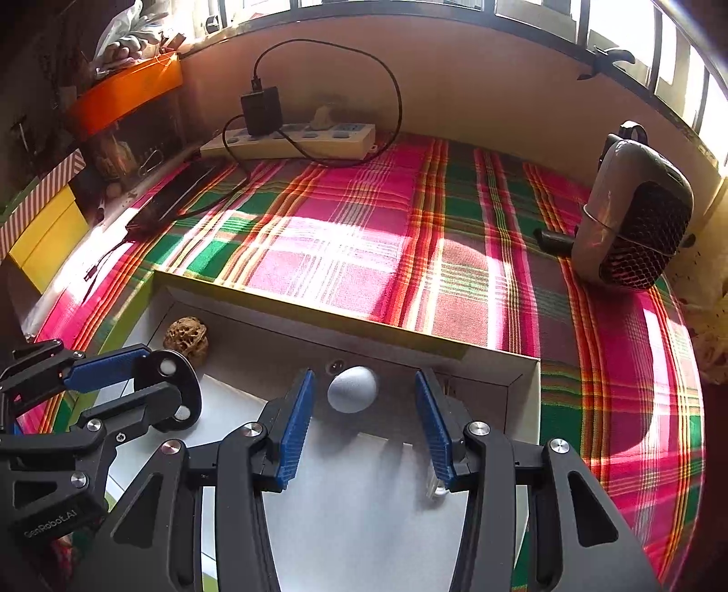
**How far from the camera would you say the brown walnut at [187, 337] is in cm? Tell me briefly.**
Roughly 13.6 cm from the viewpoint.

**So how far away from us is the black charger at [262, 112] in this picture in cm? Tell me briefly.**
29.3 cm from the camera.

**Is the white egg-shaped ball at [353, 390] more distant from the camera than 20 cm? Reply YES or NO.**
NO

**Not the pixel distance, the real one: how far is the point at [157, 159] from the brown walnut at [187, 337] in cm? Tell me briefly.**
Close to 46.4 cm.

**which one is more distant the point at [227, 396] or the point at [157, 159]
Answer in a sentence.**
That's the point at [157, 159].

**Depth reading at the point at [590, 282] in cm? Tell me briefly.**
Estimated at 18.0 cm.

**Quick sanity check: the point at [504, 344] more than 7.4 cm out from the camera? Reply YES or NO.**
YES

